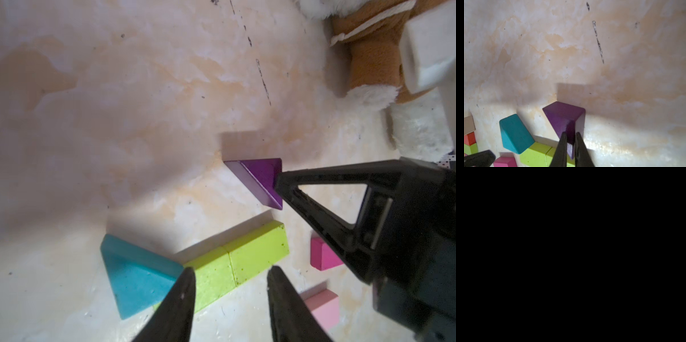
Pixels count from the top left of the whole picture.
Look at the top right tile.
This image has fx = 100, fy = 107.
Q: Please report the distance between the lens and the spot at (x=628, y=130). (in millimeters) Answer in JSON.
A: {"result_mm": 102}
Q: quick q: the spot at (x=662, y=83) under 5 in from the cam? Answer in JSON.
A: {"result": true}
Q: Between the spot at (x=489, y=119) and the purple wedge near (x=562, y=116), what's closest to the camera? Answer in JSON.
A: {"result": "purple wedge near (x=562, y=116)"}
